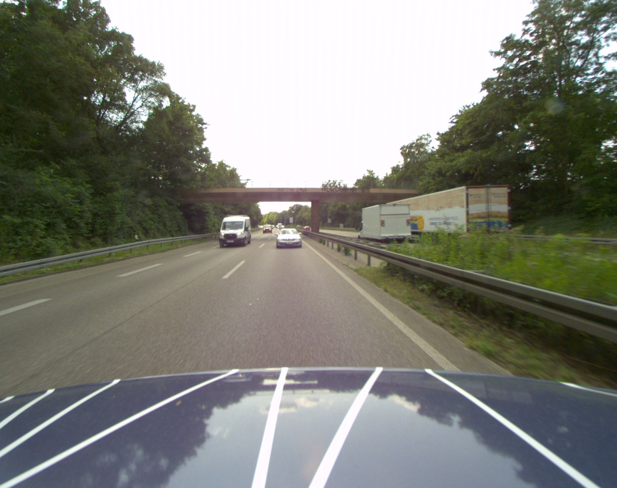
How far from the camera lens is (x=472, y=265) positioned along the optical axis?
5719 mm

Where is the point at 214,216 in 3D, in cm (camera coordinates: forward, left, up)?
(4579, 1609, 458)

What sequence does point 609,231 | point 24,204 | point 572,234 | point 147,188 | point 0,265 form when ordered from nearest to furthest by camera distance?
point 0,265
point 24,204
point 609,231
point 572,234
point 147,188

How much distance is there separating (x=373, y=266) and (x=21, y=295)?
1120cm

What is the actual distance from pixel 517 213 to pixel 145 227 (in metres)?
25.3

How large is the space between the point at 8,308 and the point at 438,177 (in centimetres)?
3500

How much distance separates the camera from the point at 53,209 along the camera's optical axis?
1323cm

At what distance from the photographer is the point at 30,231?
37.3ft

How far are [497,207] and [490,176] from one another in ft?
48.3

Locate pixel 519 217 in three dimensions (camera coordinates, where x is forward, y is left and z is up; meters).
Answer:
(16.02, -11.20, 1.46)

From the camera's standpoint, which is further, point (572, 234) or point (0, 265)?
point (572, 234)

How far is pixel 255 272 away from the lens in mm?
9922

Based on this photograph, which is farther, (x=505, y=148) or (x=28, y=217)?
(x=505, y=148)

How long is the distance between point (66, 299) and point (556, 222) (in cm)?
2972

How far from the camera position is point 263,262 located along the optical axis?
12.8m

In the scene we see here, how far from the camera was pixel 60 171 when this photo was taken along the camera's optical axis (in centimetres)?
1536

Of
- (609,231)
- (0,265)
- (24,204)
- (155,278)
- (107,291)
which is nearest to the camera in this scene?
(107,291)

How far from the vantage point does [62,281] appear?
8.72 metres

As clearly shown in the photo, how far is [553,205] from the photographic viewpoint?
77.1 feet

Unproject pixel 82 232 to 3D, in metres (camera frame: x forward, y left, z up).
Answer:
(14.81, 12.93, 0.66)

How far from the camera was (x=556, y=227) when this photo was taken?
74.6 ft

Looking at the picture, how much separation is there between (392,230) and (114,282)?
14743 mm

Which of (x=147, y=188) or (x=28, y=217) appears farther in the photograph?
(x=147, y=188)
